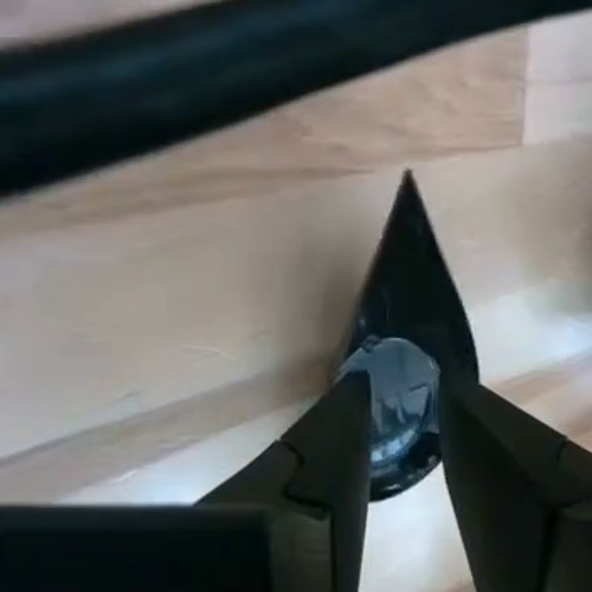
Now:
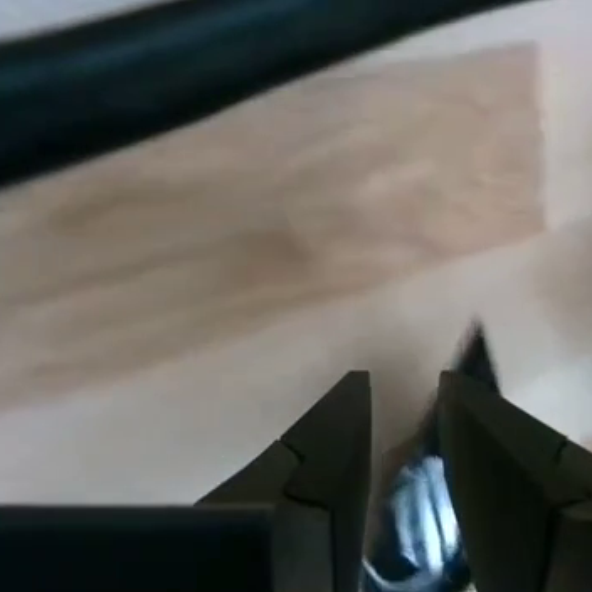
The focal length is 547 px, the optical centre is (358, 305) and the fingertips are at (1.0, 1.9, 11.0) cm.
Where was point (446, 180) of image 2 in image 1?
[433, 76]
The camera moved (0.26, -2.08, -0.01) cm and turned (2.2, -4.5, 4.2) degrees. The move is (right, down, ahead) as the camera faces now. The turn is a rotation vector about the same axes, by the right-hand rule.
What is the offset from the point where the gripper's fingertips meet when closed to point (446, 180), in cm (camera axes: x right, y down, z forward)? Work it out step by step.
Same point in image 1: (433, 76)
Lens distortion: small
With the camera's turn undone = (433, 76) rotated by (-2.2, 4.5, -4.2) degrees = (460, 91)
Parallax in y = 91 − 180 = -89 px
Pixels from centre = 91 − 305 = -214 px
Depth = (focal length × move down − pixels from centre × move ahead) ÷ parallax = (547 × (-2.08) − (-214) × (-0.01)) ÷ (-89) = (-1137.76 − 2.14) ÷ (-89) = -1139.9 ÷ (-89) = 12.8 cm
Right of the camera = (x − centre x) × depth ÷ focal length = (446 − 358) × 12.8 ÷ 547 = 2.1 cm
Down from the camera = (y − centre y) × depth ÷ focal length = (180 − 305) × 12.8 ÷ 547 = -2.9 cm
Offset = (right, down, depth) − fingertips = (2.1, -2.9, 12.8) − (1.0, 1.9, 11.0) = (1.1, -4.8, 1.8) cm
Would closing now pinch that exact spot? no
